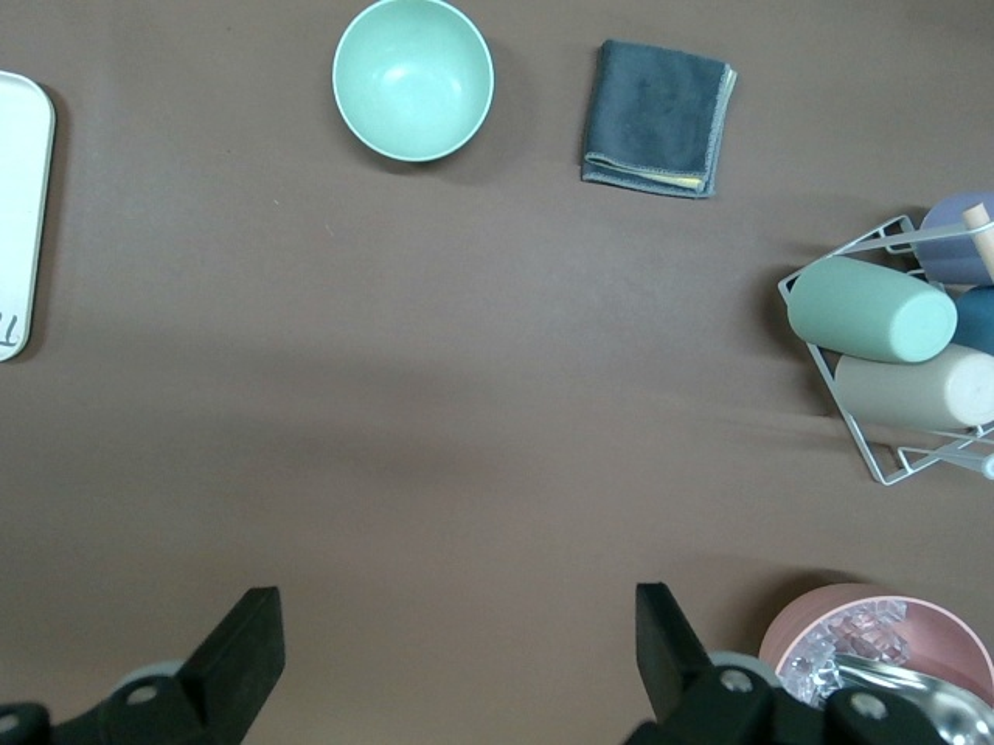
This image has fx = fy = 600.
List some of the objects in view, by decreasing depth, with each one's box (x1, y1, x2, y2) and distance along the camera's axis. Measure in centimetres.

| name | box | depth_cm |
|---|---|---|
| white wire rack | [778, 216, 994, 486] | 58.4 |
| pink bowl | [758, 584, 994, 705] | 54.9 |
| white tray | [0, 71, 54, 362] | 54.8 |
| mint green bowl | [332, 0, 494, 161] | 54.3 |
| blue cloth | [581, 40, 736, 199] | 53.9 |
| metal scoop | [836, 655, 994, 745] | 53.7 |
| blue cup | [915, 192, 994, 286] | 47.8 |
| mint green cup | [787, 256, 957, 363] | 46.3 |

